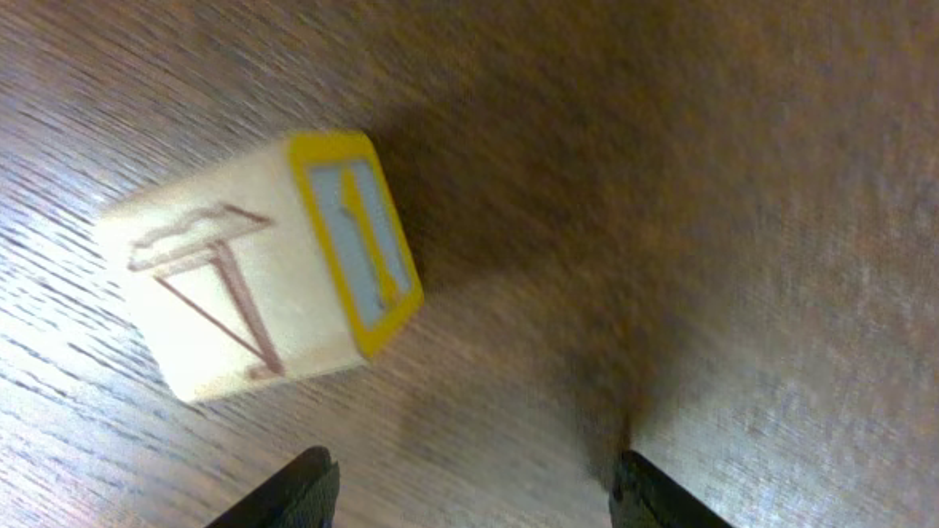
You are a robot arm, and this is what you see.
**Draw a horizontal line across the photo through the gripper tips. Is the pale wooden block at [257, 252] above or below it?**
In the photo, the pale wooden block at [257, 252] is above the gripper tips.

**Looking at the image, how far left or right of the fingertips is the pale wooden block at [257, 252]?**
It's 2.5 cm to the left.

